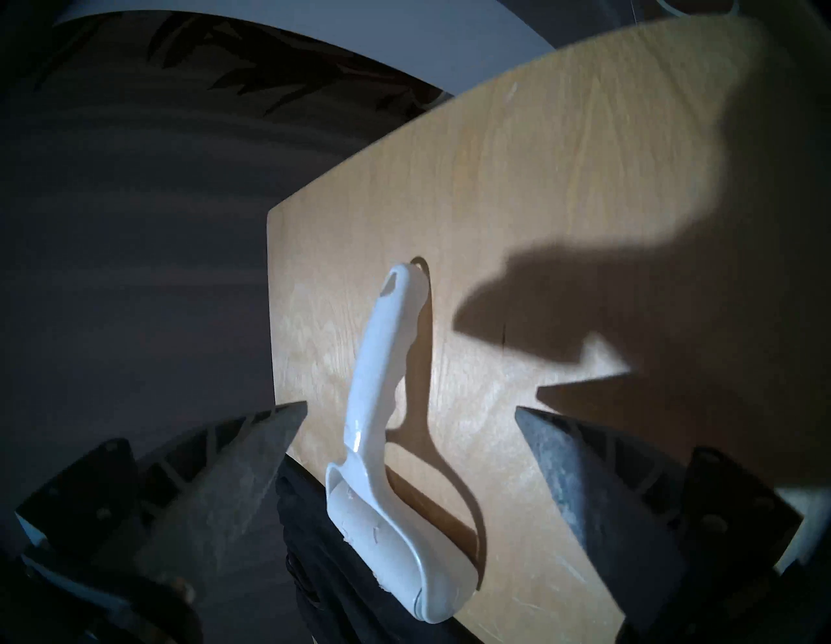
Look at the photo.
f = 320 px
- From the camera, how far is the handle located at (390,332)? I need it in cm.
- about 16.4cm
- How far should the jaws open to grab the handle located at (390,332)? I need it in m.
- about 0.027m
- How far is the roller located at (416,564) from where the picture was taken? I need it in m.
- about 0.148m
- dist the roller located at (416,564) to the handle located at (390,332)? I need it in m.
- about 0.121m
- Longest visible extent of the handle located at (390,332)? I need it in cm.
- about 10.4cm
